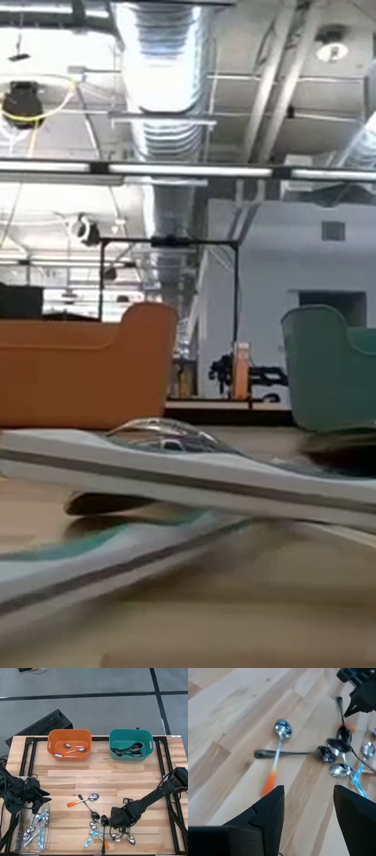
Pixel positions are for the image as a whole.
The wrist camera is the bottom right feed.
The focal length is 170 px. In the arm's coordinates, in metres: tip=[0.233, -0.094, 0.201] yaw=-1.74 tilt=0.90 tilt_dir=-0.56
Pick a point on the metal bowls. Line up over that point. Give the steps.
Metal bowls: pixel (281, 727)
Going straight down, the gripper lands at: (245, 826)
Offset right in the picture ~ 0.053 m
Offset up in the picture ~ 0.215 m
Picture right, in the arm's axes = (cos(yaw), sin(yaw)) = (cos(-1.74), sin(-1.74)) = (-0.168, -0.986)
Picture up, in the arm's axes = (-sin(yaw), cos(yaw)) = (0.986, -0.168)
Move = offset right * picture right + offset up * picture up = 0.053 * (-0.168, -0.986) + 0.215 * (0.986, -0.168) = (0.203, -0.088) m
Target = tip + move = (0.233, -0.094) + (0.203, -0.088) = (0.436, -0.182) m
Length of the move = sqrt(0.203**2 + (-0.088)**2) = 0.221 m
Already lined up (within 0.02 m)? 0.221 >= 0.02, so no
